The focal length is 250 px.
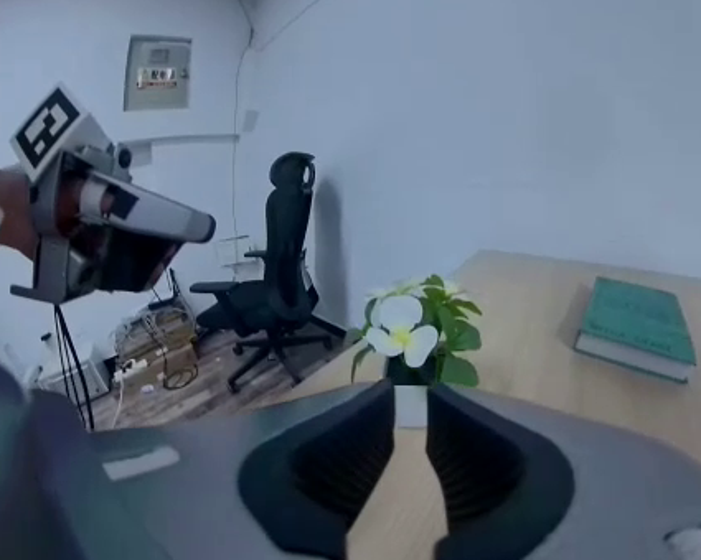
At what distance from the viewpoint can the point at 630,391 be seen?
0.157m

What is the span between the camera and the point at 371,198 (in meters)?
1.098

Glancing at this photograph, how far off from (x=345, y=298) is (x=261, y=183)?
1.051 m

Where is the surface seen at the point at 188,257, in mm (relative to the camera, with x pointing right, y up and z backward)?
(-1189, 147, -1757)

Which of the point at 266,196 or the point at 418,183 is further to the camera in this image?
the point at 266,196

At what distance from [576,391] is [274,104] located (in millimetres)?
1926

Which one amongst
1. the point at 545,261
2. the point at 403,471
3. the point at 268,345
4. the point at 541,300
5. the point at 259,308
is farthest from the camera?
the point at 268,345

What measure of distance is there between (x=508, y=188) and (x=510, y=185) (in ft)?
0.040

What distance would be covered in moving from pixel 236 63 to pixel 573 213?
2302 mm

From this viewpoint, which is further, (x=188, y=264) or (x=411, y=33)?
(x=188, y=264)

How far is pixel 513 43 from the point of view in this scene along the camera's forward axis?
18.51 inches

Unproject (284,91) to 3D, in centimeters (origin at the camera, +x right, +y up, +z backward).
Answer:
(-46.1, 114.1, -133.3)

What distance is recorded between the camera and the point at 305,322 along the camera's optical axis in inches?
49.96

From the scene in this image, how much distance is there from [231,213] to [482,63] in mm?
1858

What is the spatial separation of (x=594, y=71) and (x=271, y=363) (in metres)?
1.984

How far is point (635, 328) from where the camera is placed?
19.8cm

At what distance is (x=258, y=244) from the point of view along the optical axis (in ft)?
6.439

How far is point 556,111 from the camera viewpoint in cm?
46.8

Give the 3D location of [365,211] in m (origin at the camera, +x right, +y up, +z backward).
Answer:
(0.063, 0.322, -1.154)

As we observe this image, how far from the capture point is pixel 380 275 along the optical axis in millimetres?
1215

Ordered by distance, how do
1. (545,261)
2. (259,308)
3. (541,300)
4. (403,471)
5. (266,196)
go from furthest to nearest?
(266,196) > (259,308) > (545,261) > (541,300) > (403,471)

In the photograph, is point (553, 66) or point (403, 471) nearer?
point (403, 471)

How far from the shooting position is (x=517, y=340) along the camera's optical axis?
30.3 centimetres
